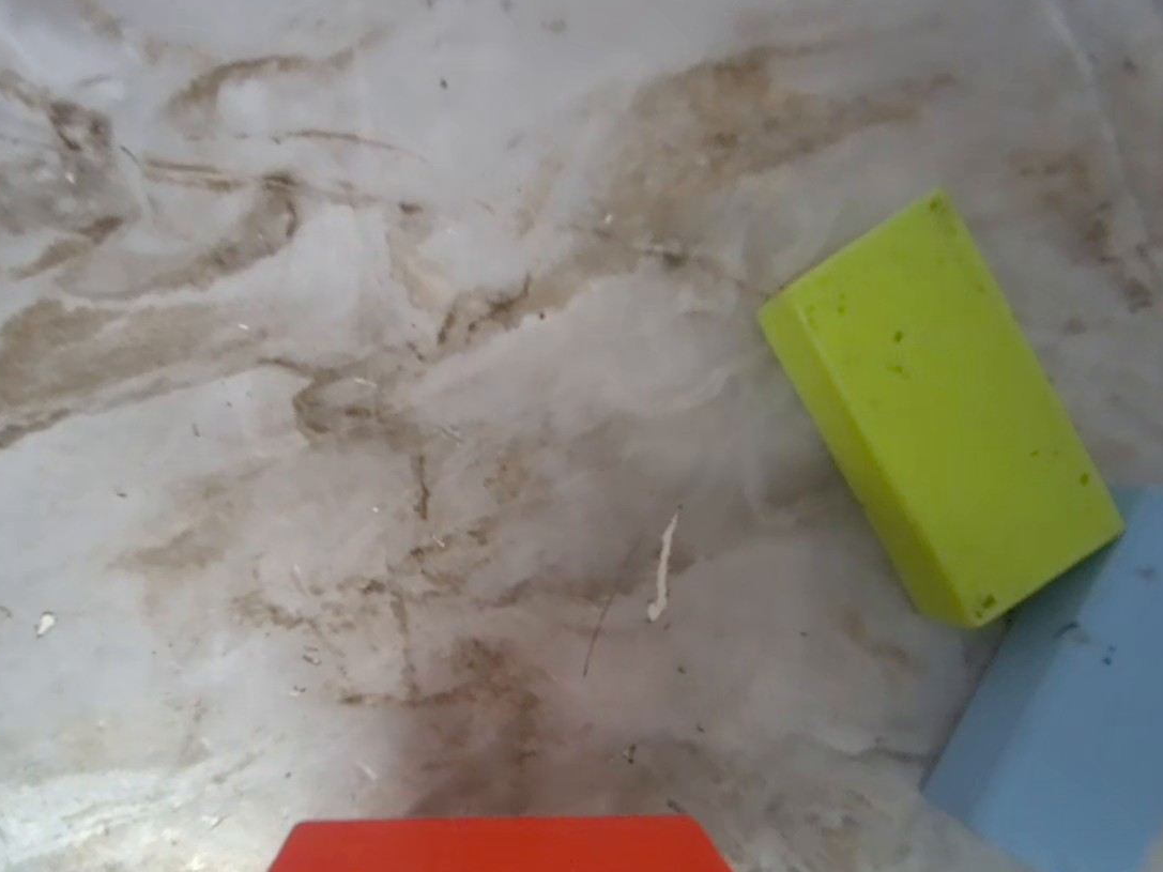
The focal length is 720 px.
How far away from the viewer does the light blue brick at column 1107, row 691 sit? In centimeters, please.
11.7 centimeters.
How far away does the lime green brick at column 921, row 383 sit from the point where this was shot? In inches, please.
4.5 inches.
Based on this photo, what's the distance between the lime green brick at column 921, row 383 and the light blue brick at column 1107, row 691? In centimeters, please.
5.7 centimeters.
